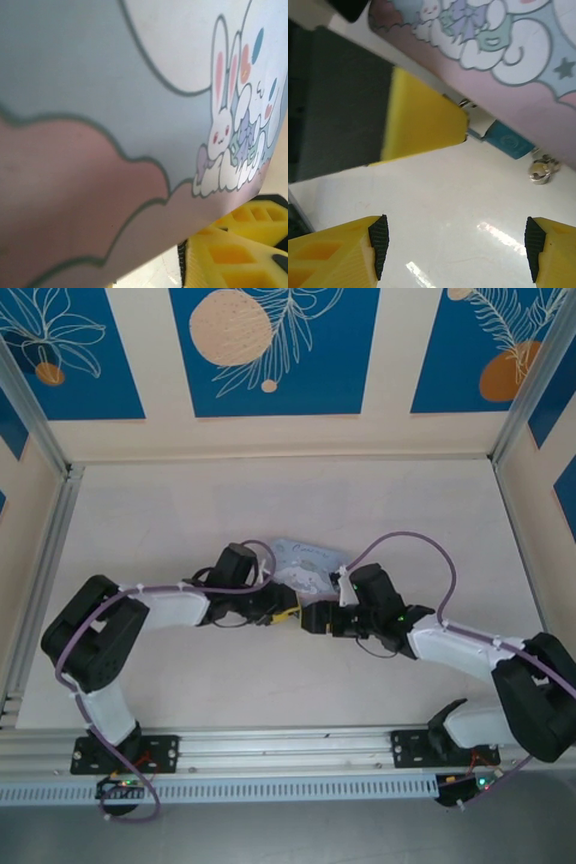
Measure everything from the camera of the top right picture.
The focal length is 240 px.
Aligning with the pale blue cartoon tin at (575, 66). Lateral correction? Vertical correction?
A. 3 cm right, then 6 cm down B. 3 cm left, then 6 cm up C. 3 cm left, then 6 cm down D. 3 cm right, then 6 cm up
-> D
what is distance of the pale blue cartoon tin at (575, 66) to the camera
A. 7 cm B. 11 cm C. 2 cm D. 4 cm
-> A
